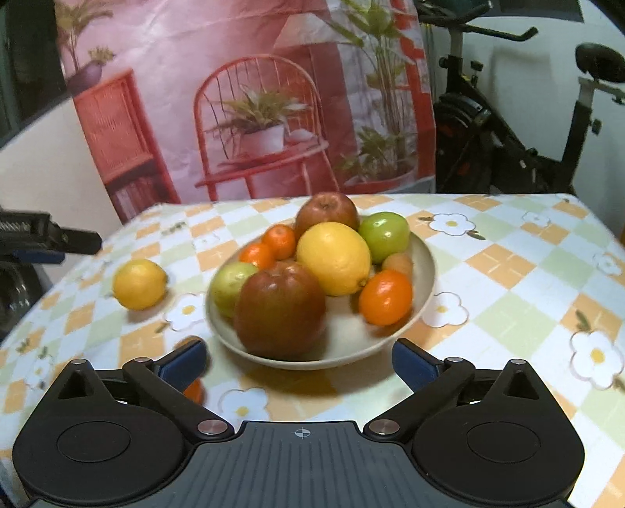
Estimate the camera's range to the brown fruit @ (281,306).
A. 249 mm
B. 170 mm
B

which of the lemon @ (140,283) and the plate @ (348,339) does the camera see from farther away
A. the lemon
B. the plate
A

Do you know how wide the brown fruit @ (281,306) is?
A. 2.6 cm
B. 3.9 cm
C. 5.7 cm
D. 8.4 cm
C

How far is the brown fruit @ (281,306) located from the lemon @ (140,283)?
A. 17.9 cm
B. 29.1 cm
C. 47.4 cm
A

